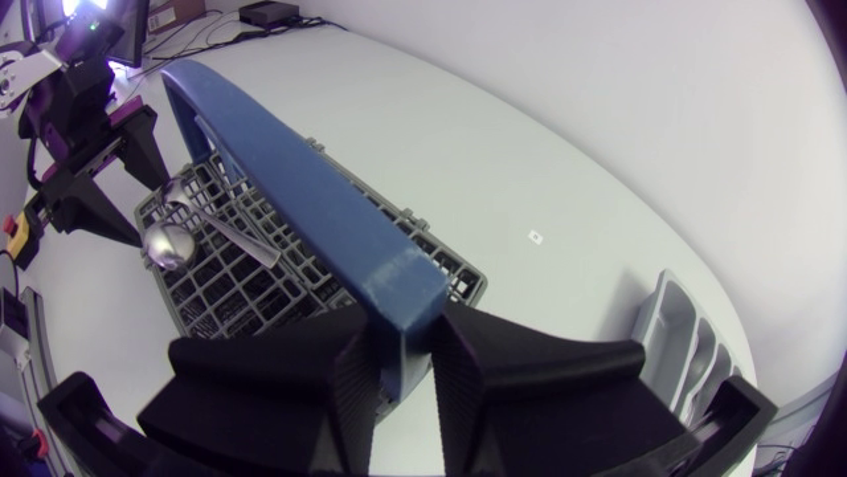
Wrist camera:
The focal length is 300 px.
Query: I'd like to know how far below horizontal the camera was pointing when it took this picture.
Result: 55 degrees
